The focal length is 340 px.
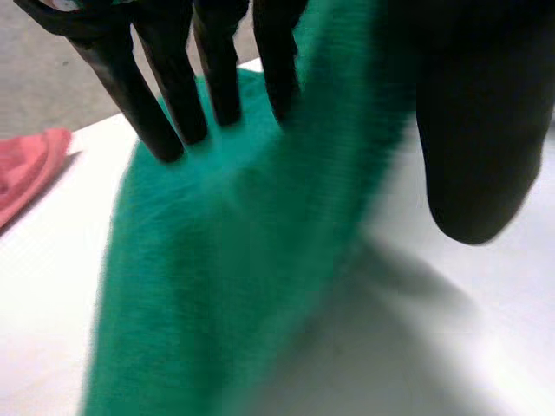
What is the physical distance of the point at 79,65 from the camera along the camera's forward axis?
0.555 meters

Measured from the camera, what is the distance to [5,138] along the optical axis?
0.566 m

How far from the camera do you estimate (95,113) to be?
0.598 metres

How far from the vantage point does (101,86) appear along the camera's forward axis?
580 mm

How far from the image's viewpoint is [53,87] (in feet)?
1.824

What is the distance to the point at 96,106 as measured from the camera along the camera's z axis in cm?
59.3

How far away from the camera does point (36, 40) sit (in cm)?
52.0

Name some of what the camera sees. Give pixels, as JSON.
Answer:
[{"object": "towel", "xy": [244, 260]}]

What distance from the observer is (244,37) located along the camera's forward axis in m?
0.624
